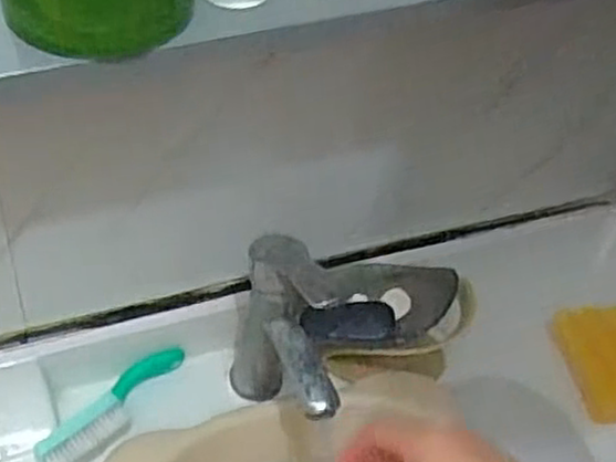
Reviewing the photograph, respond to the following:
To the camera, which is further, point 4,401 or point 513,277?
point 513,277

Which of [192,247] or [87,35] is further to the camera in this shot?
[192,247]

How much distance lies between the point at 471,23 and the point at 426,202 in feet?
0.606

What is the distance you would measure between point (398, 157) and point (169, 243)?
0.203 m

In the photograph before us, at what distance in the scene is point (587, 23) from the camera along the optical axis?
67.5cm

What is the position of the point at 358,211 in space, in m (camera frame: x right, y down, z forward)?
(0.041, -0.016, 0.715)

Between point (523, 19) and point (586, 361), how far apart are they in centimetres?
32.3

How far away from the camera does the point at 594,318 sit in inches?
31.32

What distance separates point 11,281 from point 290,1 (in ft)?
1.046

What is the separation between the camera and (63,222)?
1.993ft

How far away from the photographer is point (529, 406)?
0.776 metres

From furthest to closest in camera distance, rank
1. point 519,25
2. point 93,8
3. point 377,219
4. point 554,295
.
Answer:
1. point 554,295
2. point 377,219
3. point 519,25
4. point 93,8

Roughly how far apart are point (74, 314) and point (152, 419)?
12.0 cm

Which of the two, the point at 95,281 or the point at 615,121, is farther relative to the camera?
the point at 615,121

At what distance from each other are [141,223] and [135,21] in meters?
0.273

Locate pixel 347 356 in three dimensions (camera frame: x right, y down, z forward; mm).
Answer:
(33, 113, 725)

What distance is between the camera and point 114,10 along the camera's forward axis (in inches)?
15.38

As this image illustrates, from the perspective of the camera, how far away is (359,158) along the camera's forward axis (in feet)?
2.232

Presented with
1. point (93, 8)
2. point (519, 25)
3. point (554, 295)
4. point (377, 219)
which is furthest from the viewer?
point (554, 295)

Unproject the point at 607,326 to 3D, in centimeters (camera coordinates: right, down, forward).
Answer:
(27.0, 9.1, 79.1)

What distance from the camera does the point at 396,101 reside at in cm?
64.7

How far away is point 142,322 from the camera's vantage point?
0.706 meters

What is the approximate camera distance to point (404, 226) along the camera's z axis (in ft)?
2.459
